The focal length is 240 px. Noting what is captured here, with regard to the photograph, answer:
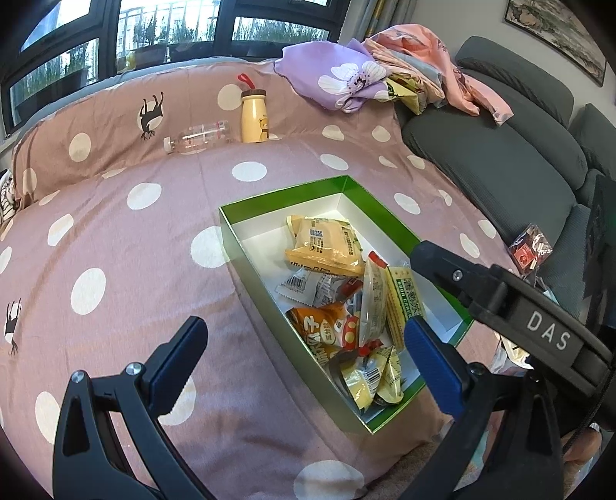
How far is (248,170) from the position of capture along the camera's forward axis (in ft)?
1.398

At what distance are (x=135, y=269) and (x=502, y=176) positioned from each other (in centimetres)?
91.5

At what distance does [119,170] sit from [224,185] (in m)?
0.286

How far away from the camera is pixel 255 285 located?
222mm

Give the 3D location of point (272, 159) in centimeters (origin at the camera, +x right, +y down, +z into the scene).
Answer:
(-7.6, -19.3, 46.8)

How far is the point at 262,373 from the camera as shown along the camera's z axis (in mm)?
211

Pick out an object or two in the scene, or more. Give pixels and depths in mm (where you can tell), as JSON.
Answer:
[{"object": "yellow bottle", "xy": [254, 115], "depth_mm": 486}, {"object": "soda cracker pack", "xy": [404, 300], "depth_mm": 259}, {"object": "orange packet", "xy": [320, 335], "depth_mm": 194}, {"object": "grey sofa", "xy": [501, 162], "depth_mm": 523}, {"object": "red packet", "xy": [529, 250]}, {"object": "clear bottle", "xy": [196, 137]}]

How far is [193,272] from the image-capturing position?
270 mm

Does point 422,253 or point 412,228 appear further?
point 412,228

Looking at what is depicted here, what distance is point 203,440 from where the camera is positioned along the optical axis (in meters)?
0.150

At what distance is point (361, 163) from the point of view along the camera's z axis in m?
0.552

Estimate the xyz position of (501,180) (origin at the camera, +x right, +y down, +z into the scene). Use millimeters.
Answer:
(597, -221, 526)

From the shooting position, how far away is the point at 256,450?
0.509 ft

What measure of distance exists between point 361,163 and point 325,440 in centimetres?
56.4

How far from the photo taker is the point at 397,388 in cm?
16.8

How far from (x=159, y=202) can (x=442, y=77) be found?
2.819ft

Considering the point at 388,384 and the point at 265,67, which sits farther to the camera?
the point at 265,67

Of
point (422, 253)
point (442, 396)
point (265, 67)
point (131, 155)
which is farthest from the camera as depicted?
point (265, 67)
